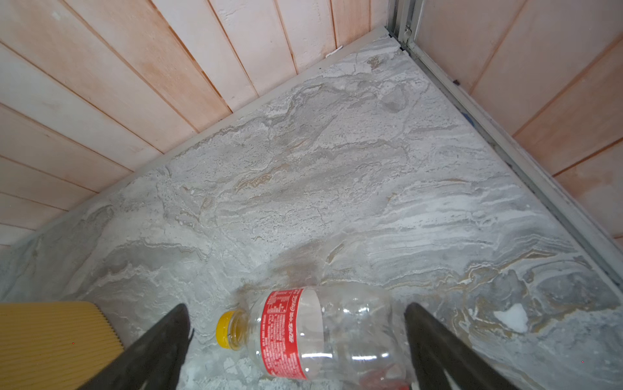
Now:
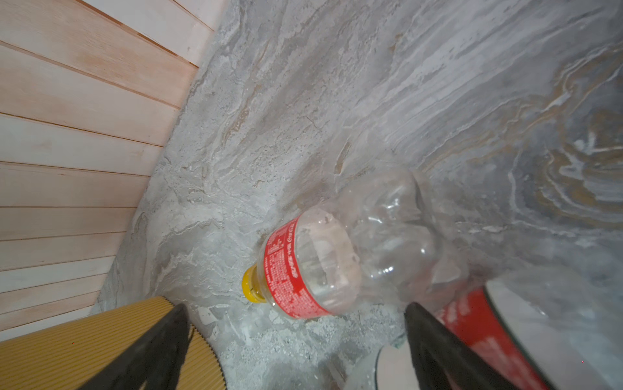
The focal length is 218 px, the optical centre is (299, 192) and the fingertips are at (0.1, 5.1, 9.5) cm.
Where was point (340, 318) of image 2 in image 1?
[293, 383]
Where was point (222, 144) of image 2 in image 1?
[235, 189]
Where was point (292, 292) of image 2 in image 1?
[283, 352]
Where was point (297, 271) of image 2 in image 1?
[294, 337]
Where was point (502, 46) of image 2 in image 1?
[446, 235]
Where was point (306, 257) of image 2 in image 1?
[302, 328]
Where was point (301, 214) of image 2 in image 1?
[298, 287]
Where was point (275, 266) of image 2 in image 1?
[274, 326]
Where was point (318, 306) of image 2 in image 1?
[300, 371]
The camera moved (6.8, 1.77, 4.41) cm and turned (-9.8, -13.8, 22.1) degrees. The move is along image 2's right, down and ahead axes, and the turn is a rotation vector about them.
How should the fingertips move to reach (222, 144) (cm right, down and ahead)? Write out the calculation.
Same point in image 1: (235, 189)
Lens distortion: small
Without the rotation = (235, 189) rotated by (9.8, 13.8, -22.1) degrees = (284, 167)
Disparity in x = 284 − 222 = 62 px
Pixels from centre = 284 − 299 = -15 px
Depth = (focal length × move right − pixels from centre × move ahead) ÷ disparity = (218 × 6.8 − (-15) × 4.41) ÷ 62 = (1482.4 − (-66.15)) ÷ 62 = 1548.55 ÷ 62 = 25.0 cm
Right of the camera ≈ -8.8 cm
Down from the camera ≈ -5.1 cm
From the fingertips = (right, down, depth) − fingertips = (-8.8, -5.1, 25.0) − (0.1, 5.1, 9.5) = (-8.9, -10.2, 15.5) cm
Between the fingers? no
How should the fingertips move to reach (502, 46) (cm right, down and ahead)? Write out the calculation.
Same point in image 1: (446, 235)
Lens distortion: small, but non-square pixels can throw off triangulation
Depth by eye ≈ 11.9 cm
Right of the camera ≈ 11.2 cm
Down from the camera ≈ -7.5 cm
From the fingertips = (right, down, depth) − fingertips = (11.2, -7.5, 11.9) − (0.1, 5.1, 9.5) = (11.1, -12.6, 2.4) cm
Between the fingers? no
